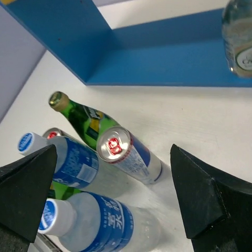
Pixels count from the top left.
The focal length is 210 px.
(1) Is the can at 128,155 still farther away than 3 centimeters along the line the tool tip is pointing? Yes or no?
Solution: yes
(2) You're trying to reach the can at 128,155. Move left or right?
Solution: right
